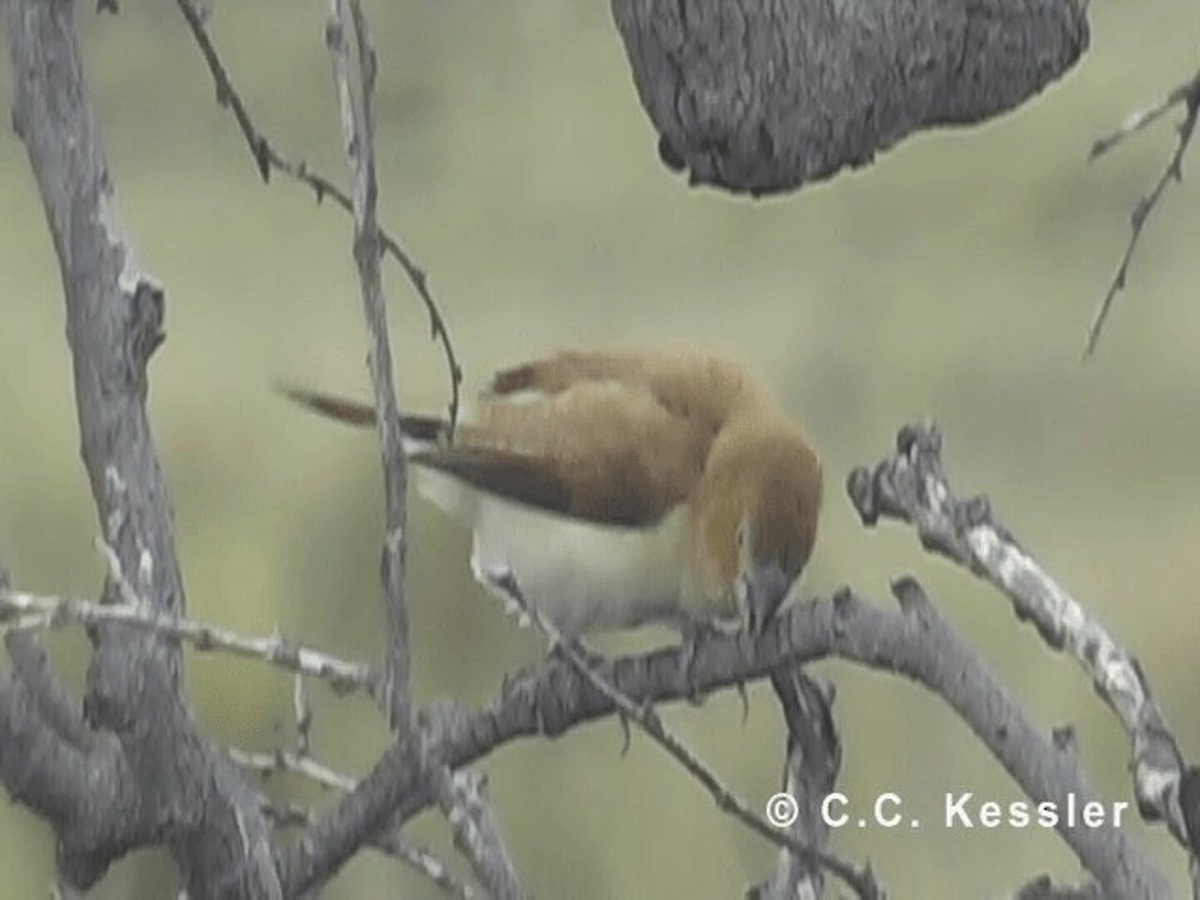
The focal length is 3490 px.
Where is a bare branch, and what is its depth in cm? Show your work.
Position in the image: (1032, 600)
Edge pixels: (897, 439), (1193, 844)
Span in pixels = sqrt((1193 - 897)^2 + (844 - 439)^2) = 502 px
Real span: about 7.3 cm
Distance = focal length * real span / span in pixels = 3490 * 7.3 / 502 = 50.8 cm
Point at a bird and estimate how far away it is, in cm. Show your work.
Position in the image: (623, 488)
Edge pixels: (278, 387), (814, 525)
Span in pixels = sqrt((814 - 278)^2 + (525 - 387)^2) = 553 px
Real span: about 10.4 cm
Distance = focal length * real span / span in pixels = 3490 * 10.4 / 553 = 65.6 cm
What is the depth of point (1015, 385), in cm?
81.1
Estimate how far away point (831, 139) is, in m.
0.473
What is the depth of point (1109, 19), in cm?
81.3
